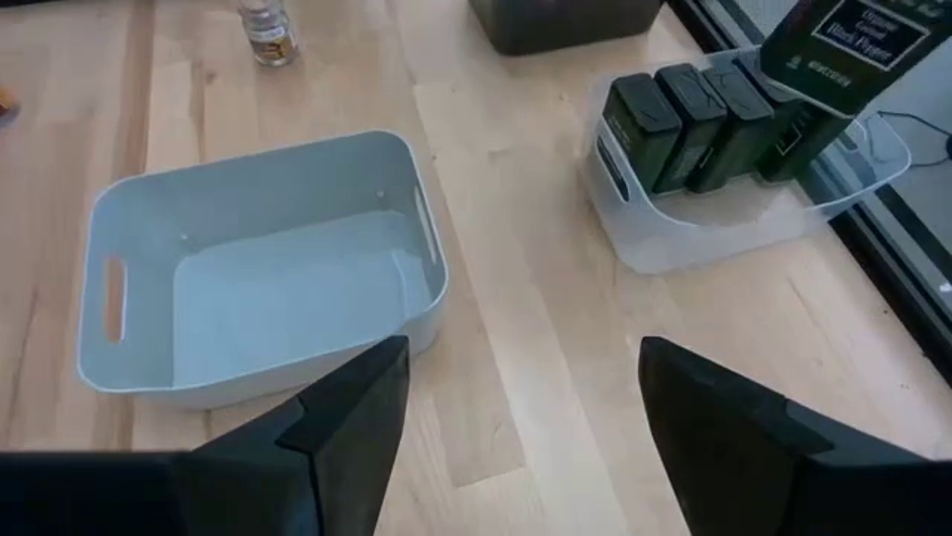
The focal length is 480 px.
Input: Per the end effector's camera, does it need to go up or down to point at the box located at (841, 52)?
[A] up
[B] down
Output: [A]
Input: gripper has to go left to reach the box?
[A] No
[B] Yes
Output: [A]
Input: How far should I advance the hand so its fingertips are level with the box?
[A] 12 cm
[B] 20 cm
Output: [B]
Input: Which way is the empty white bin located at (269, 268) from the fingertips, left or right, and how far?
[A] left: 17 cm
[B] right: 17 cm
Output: [A]
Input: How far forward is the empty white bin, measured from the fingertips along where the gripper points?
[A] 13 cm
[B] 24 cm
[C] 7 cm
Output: [B]
